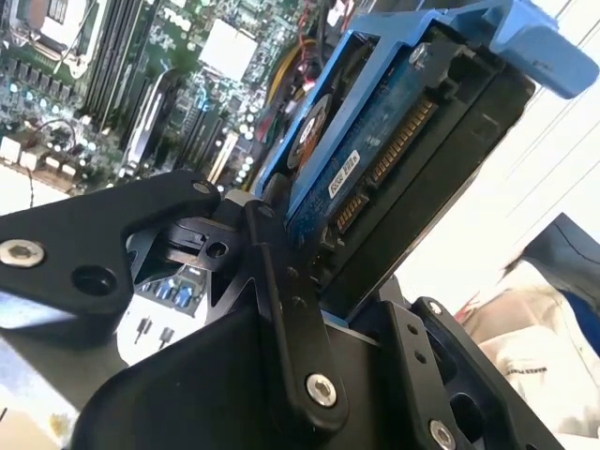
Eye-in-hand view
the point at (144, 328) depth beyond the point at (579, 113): 15.4 cm
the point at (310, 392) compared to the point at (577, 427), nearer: The point at (310, 392)
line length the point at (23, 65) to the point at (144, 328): 37.5 cm
